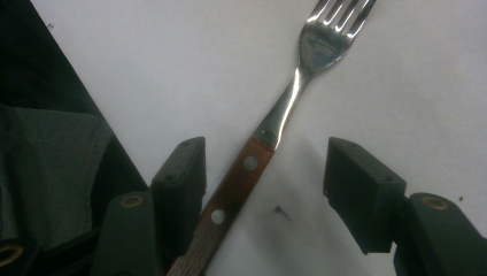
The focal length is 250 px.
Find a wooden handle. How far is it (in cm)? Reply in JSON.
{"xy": [230, 196], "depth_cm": 11.0}
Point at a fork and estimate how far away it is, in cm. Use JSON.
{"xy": [330, 31], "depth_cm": 12.1}
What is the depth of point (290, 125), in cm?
12.0
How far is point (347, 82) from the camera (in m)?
0.120
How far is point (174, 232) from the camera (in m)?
0.070
